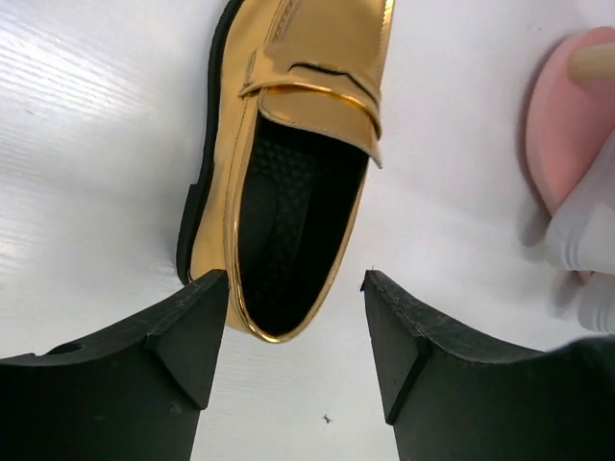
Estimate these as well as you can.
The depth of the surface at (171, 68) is two hundred twenty-six millimetres.
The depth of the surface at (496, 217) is four hundred six millimetres.
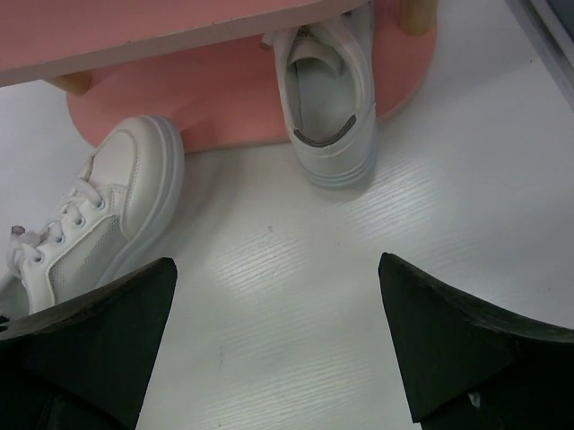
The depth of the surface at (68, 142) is four hundred twenty-one millimetres.
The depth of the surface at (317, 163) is two hundred fifty-seven millimetres.
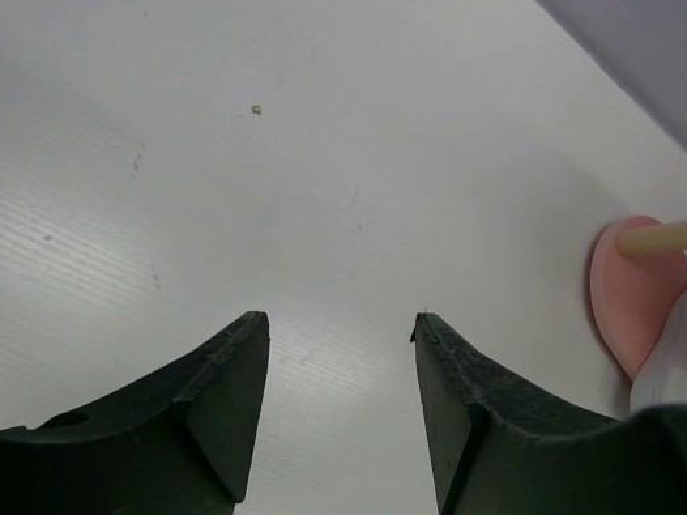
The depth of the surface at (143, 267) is three hundred fifty-five millimetres.
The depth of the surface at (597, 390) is five hundred fifty-three millimetres.
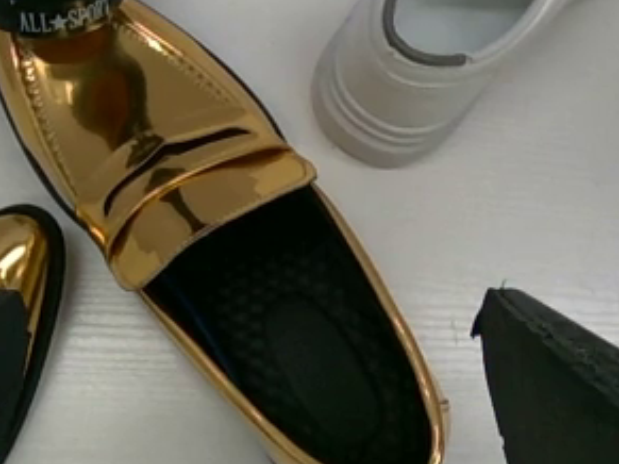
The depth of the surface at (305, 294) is three hundred sixteen millimetres.
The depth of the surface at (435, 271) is three hundred eighty-four millimetres.
